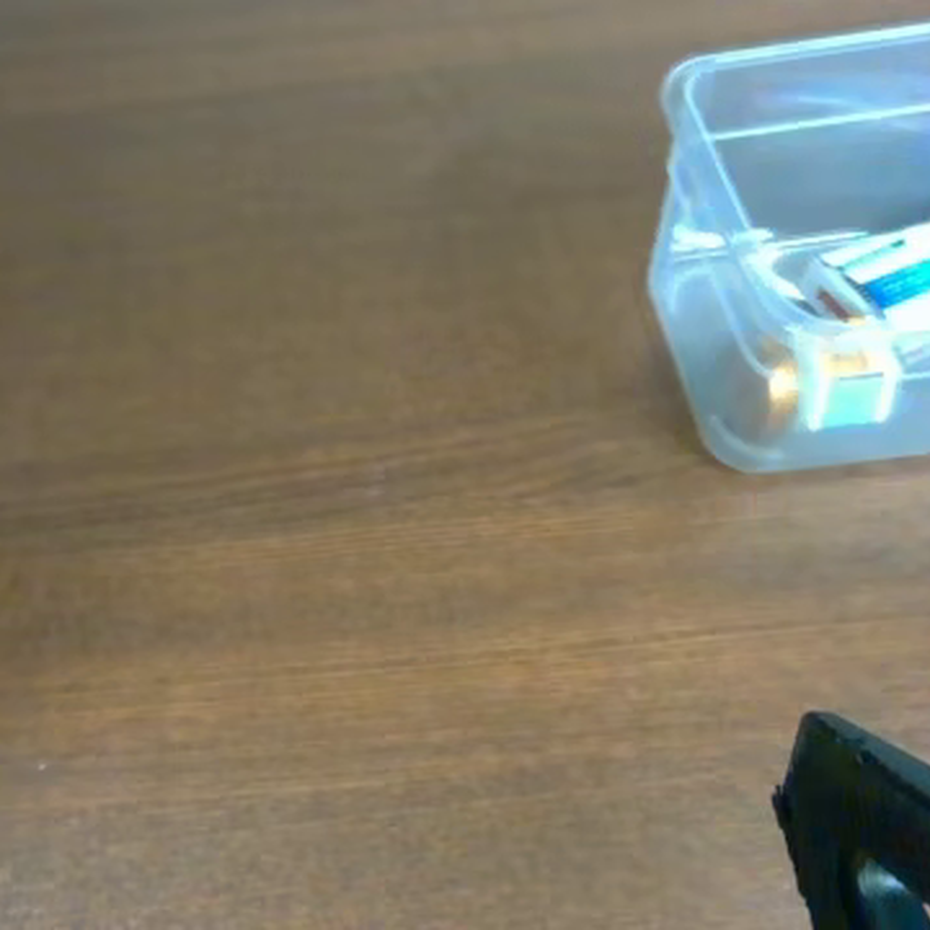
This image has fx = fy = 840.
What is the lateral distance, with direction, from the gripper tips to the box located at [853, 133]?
Around 0.186 metres to the right.
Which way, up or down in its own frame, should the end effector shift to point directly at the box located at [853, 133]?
You'd move up.
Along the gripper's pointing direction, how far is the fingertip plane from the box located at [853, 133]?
About 0.286 metres.
